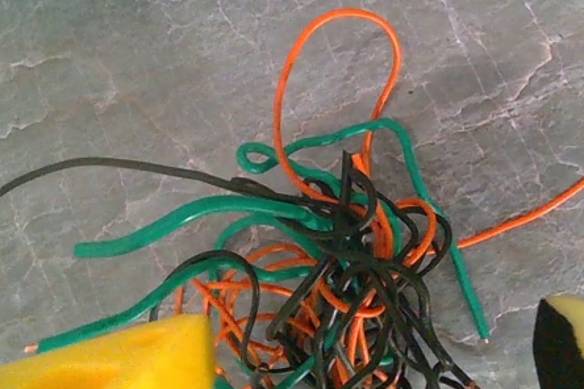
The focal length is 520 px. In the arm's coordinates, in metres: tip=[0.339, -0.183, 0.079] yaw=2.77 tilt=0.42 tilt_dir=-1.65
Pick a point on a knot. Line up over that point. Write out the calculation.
Knot: pixel (346, 277)
Where the gripper would land: (395, 257)
Error right in the image ≈ -0.012 m
Error up in the image ≈ -0.005 m
Image right, in the arm's axes = (cos(yaw), sin(yaw)) = (cos(2.77), sin(2.77)) = (-0.932, 0.363)
Image up, in the arm's axes = (-sin(yaw), cos(yaw)) = (-0.363, -0.932)
Move = error right × image right + error up × image up = -0.012 × (-0.932, 0.363) + (-0.005) × (-0.363, -0.932) = (0.013, 0.000) m
Target = tip + move = (0.339, -0.183) + (0.013, 0.000) = (0.352, -0.183) m
Distance to move = √(0.013² + 0.000²) = 0.013 m
Lined up before the move (within 0.02 m)? 0.013 < 0.02, so yes
